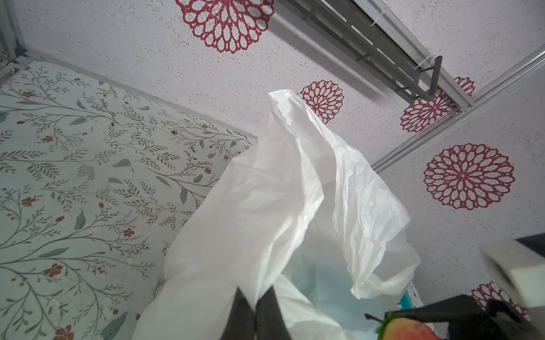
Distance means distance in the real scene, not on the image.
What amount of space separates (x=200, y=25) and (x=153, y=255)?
44.3 centimetres

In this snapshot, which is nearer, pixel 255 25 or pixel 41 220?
pixel 41 220

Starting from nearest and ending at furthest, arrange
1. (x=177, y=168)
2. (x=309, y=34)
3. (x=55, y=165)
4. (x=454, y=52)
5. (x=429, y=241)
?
(x=55, y=165), (x=177, y=168), (x=309, y=34), (x=454, y=52), (x=429, y=241)

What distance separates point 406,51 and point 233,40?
1.393ft

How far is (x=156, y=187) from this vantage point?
0.38 m

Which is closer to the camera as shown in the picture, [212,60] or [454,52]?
[212,60]

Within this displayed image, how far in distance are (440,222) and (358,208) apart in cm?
72.8

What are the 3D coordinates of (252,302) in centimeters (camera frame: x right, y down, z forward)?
(-0.2, 4.6, 7.1)

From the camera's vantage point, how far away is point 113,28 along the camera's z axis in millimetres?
404

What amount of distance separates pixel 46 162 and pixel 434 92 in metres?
0.81

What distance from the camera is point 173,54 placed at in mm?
453

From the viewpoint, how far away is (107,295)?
263 millimetres

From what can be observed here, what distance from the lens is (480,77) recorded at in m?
0.57

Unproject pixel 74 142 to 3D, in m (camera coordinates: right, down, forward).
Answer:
(-0.333, -0.045, 0.349)

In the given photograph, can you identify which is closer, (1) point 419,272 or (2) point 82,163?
(2) point 82,163

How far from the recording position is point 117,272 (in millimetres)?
281

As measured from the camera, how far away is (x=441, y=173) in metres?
0.68

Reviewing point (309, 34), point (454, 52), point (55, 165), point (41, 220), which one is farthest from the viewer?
point (454, 52)

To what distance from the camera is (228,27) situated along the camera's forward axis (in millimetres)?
427

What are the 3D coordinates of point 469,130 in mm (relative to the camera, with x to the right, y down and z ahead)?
(707, -118, 629)

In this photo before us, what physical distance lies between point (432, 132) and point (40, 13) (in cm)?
113.9

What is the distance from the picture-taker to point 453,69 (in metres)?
0.55

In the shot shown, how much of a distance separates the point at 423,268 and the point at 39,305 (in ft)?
3.20
